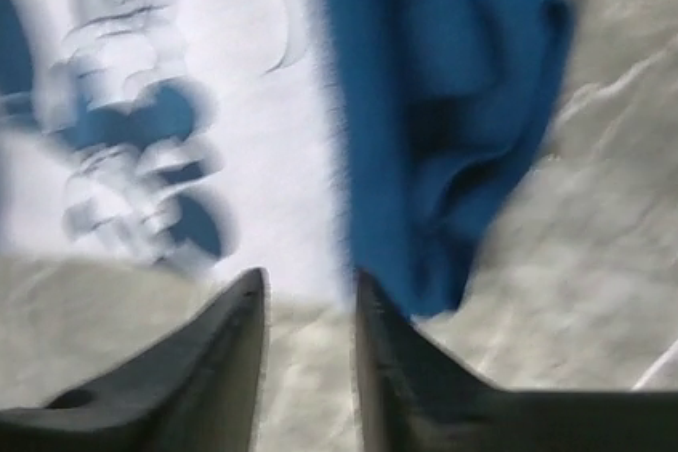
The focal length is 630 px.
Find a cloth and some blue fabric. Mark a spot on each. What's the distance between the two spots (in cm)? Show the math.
Cloth: pixel (223, 50), depth ~ 17.8 cm
Blue fabric: pixel (451, 42), depth ~ 15.8 cm
Difference across the image ~ 6.1 cm
Depth difference = 17.8 - 15.8 = 2.0 cm
Straight-line distance = sqrt(difference across the image**2 + depth difference**2) = sqrt(6.1**2 + 2.0**2) = 6.4 cm
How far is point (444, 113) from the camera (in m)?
0.169
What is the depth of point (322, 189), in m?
0.179
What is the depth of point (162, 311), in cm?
30.3
